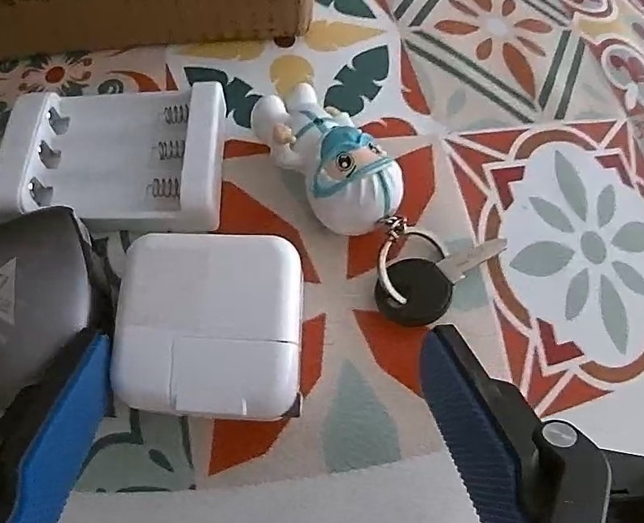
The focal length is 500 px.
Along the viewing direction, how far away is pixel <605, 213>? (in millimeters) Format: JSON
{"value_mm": 162}
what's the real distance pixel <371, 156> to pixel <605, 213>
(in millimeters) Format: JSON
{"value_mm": 96}
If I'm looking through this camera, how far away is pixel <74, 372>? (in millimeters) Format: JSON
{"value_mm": 92}
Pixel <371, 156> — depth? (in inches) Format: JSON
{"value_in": 5.2}
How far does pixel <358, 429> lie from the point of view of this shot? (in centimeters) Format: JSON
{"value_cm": 13.4}
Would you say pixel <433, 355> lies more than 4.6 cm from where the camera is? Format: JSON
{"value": true}
